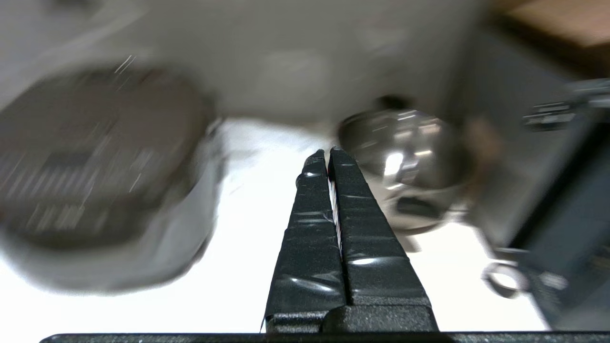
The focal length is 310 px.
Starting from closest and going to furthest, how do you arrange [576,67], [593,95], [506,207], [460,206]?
[593,95] < [576,67] < [506,207] < [460,206]

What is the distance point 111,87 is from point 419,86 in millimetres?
583

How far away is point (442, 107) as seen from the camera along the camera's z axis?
0.692 m

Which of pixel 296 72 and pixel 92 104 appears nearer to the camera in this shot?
pixel 92 104

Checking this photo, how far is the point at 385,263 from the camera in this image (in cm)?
7.6

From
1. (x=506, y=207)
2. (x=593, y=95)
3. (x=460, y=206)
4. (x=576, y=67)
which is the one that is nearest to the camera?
(x=593, y=95)

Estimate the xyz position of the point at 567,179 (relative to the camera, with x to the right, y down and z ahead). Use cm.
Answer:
(30.7, 0.5, 35.9)

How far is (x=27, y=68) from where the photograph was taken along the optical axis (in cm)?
70.3

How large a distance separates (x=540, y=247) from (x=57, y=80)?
0.712 m

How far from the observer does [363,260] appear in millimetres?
77

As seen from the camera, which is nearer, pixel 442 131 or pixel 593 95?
pixel 593 95

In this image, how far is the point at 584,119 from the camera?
0.339m

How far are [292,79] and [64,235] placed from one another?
1.684ft

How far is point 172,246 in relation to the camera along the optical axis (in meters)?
0.374

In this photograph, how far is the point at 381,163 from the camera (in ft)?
2.041

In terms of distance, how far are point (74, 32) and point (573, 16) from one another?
88.0cm

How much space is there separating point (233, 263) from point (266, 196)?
144 millimetres

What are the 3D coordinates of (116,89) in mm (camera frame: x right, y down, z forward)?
(-264, -119, 426)

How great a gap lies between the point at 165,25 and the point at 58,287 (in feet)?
1.675

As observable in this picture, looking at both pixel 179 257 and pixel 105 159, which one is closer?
pixel 105 159

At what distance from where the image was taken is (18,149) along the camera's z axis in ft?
1.092

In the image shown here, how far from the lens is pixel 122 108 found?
39.4 centimetres

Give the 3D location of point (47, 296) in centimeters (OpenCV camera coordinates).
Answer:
(-33.4, 15.6, 39.6)
